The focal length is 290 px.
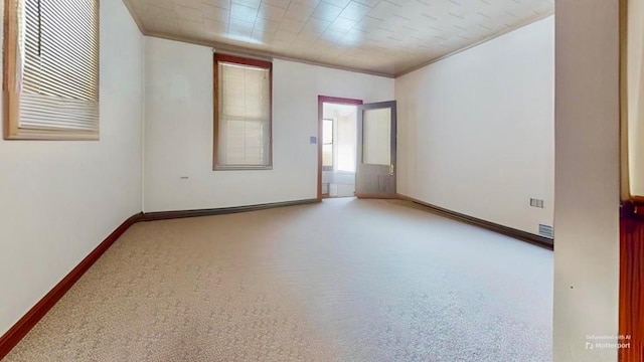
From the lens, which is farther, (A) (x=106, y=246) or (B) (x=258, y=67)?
(B) (x=258, y=67)

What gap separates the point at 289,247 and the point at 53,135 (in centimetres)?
203

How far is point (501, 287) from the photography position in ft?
6.98

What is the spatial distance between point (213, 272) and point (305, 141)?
3446 mm

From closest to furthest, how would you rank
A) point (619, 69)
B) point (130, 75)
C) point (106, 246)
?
point (619, 69) → point (106, 246) → point (130, 75)

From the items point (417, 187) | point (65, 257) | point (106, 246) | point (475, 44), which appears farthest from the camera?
point (417, 187)

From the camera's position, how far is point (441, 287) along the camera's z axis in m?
2.10

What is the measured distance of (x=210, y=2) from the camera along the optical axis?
10.7ft

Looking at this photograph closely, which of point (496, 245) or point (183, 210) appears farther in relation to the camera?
point (183, 210)

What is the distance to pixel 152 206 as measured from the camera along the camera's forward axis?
13.6 ft

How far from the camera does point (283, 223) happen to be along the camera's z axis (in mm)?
3975

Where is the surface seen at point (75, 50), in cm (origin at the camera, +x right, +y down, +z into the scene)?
(-184, -97, 215)

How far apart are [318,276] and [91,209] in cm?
198

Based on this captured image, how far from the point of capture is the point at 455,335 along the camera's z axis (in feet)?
5.10

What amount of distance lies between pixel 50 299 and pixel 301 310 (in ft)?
5.04

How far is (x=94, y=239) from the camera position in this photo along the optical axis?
248 centimetres

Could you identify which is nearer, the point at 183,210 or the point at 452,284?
the point at 452,284

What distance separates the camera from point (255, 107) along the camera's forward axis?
4.89 metres

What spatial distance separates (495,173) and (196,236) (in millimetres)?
3894

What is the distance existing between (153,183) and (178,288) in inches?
105

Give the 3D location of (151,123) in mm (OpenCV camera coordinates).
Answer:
(-2440, -828, 4113)

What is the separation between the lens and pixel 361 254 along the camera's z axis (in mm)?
2760

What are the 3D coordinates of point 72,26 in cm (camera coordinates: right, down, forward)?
(-181, -112, 209)
